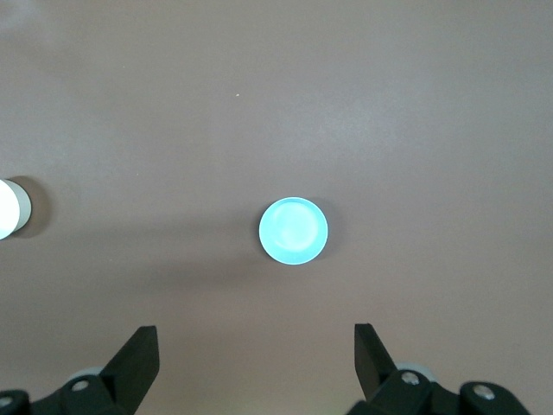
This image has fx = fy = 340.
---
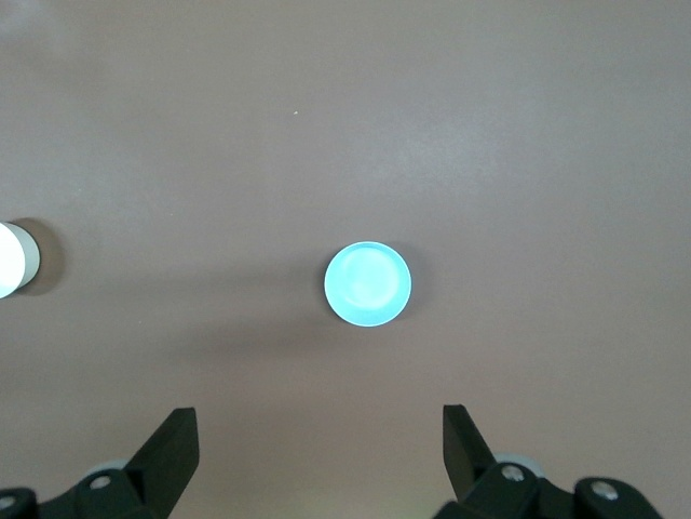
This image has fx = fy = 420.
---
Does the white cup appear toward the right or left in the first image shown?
left

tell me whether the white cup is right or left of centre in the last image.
left

